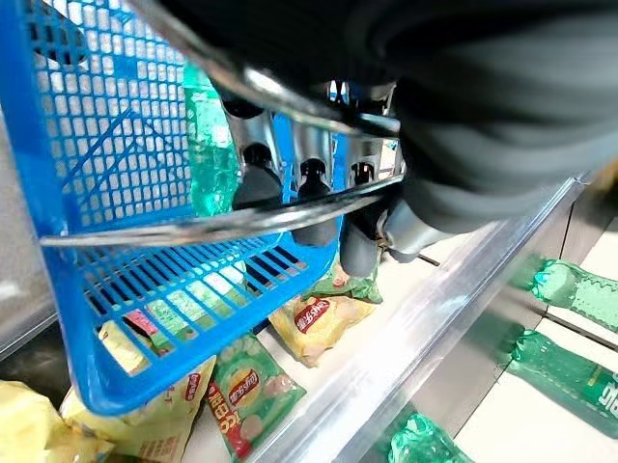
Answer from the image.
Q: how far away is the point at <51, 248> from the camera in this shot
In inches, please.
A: The distance from the camera to the point at <51, 248> is 5.9in.
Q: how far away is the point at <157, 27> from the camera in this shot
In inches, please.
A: The distance from the camera to the point at <157, 27> is 2.3in.
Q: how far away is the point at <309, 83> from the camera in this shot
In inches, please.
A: The distance from the camera to the point at <309, 83> is 2.9in.
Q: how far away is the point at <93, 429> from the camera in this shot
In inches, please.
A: The distance from the camera to the point at <93, 429> is 15.8in.
